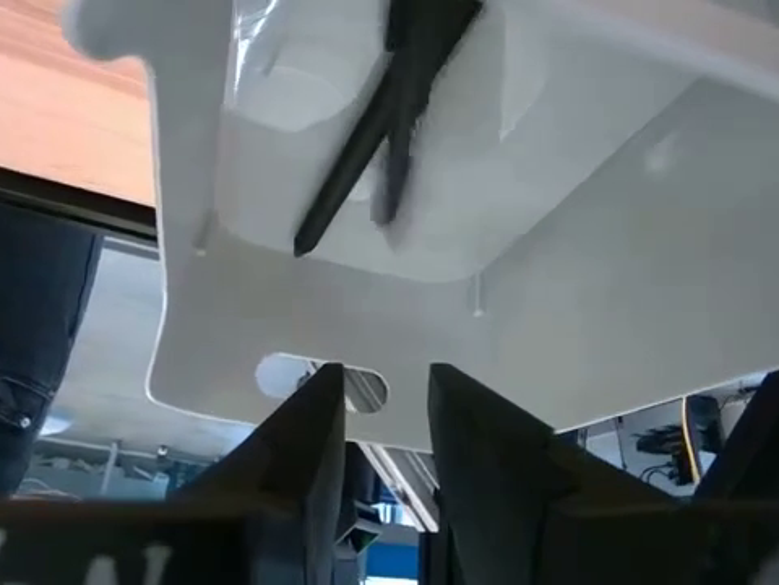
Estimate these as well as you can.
How should I move — left/right, up/down — so the gripper aims at the black pen near (375, 121)? No need to be exact. Move 0 centimetres to the left and 5 centimetres up.
What forward advance puts the fingertips level with the black pen near (375, 121)? No need to be exact. Roughly 7 centimetres.
